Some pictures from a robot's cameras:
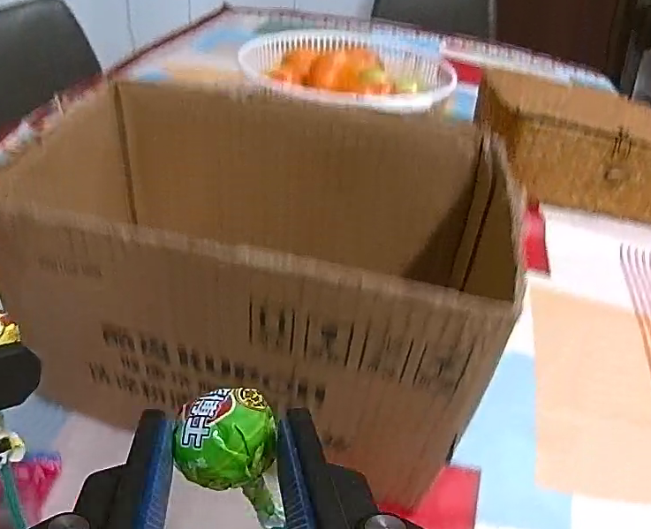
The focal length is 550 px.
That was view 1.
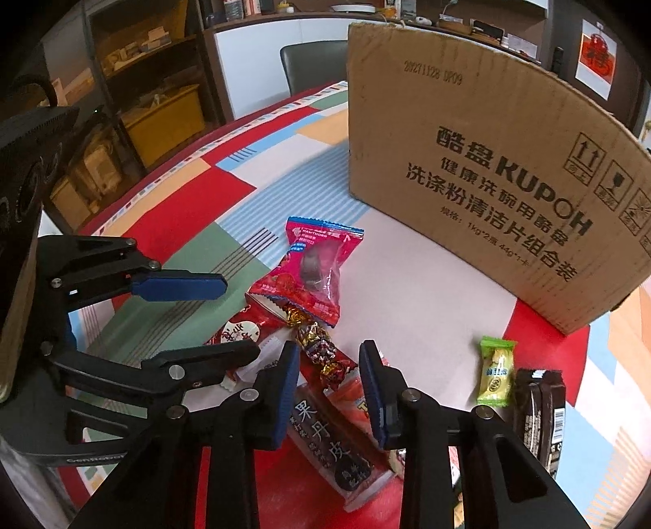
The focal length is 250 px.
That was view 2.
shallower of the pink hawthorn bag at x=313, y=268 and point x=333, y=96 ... the pink hawthorn bag at x=313, y=268
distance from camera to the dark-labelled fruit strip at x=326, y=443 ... 0.10m
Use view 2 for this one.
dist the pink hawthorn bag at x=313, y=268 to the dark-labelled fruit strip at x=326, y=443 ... 0.10m
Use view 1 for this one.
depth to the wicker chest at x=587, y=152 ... 0.50m
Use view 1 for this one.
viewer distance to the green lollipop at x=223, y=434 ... 0.11m
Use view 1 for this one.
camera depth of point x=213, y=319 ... 0.20m
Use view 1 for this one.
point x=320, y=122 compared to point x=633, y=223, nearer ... point x=320, y=122
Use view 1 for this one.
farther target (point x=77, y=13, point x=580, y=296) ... point x=77, y=13
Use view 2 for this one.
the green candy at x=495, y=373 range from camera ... 0.12m
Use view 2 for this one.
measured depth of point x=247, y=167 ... 0.26m
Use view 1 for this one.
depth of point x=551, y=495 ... 0.28m
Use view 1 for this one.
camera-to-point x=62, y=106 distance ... 0.63m
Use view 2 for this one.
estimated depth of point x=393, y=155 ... 0.15m
